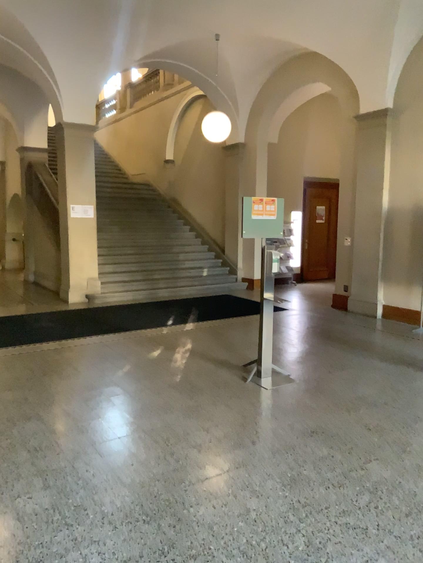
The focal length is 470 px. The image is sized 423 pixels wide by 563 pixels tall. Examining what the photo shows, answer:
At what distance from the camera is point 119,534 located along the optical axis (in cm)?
236

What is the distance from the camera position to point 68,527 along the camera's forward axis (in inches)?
94.3

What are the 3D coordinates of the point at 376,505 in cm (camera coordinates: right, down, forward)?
(93, 129, 263)

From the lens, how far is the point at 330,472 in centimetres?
296

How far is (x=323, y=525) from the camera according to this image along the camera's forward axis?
246cm

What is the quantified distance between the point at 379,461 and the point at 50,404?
2591mm

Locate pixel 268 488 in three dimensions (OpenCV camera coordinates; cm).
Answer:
(34, 126, 278)

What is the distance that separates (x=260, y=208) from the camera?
457cm

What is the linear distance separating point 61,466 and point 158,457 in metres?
0.61

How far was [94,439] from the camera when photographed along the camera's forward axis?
3.34m

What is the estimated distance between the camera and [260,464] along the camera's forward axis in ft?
10.0

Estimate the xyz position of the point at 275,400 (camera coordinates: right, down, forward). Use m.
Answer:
(0.57, 1.10, 4.12)

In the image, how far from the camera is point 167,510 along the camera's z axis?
2555 millimetres

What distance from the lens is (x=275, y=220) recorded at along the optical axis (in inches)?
183

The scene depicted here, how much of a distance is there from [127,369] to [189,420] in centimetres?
141
